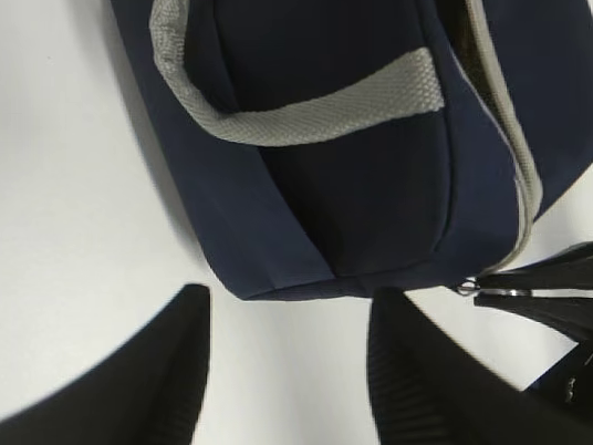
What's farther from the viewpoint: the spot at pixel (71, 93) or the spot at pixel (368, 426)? spot at pixel (368, 426)
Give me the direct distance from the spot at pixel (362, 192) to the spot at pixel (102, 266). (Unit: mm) 185
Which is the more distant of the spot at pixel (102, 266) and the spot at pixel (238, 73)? spot at pixel (102, 266)
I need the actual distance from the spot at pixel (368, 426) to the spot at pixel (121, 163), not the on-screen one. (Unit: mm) 263
